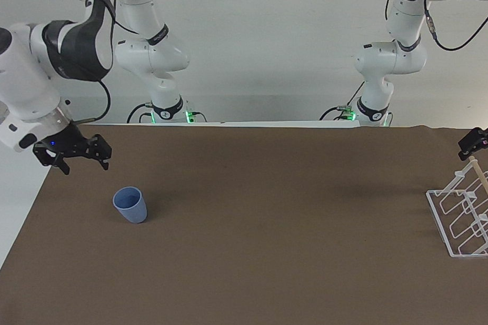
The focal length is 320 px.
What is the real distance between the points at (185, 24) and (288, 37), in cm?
50.5
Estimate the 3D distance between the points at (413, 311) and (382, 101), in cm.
78.1
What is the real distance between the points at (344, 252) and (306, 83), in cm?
119.5
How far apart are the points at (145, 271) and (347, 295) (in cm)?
55.9
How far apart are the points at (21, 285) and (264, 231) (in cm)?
67.2
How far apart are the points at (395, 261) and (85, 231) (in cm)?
91.6
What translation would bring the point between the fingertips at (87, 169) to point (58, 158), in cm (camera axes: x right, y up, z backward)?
-2.3, 1.9, 7.2
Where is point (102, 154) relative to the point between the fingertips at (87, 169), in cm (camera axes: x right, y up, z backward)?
6.6, 3.0, 5.4
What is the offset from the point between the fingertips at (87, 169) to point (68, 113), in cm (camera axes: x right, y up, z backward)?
4.8, 9.9, 15.4
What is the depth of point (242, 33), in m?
1.59
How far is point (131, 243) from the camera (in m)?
0.95
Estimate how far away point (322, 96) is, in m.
1.93
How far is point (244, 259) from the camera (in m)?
0.93
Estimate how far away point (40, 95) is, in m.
0.57
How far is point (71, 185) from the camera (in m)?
1.07
